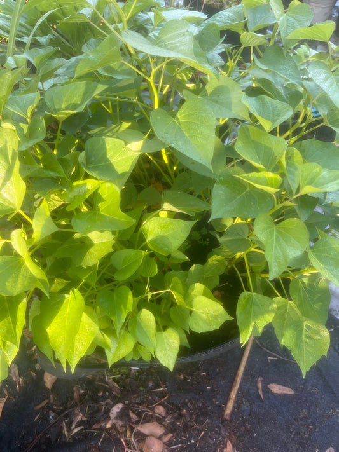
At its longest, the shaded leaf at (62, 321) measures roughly 9.6 cm.
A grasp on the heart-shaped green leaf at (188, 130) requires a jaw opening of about 8.8 cm.
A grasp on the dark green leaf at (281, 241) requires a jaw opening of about 7.1 cm.
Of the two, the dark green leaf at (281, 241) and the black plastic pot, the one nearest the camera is the dark green leaf.
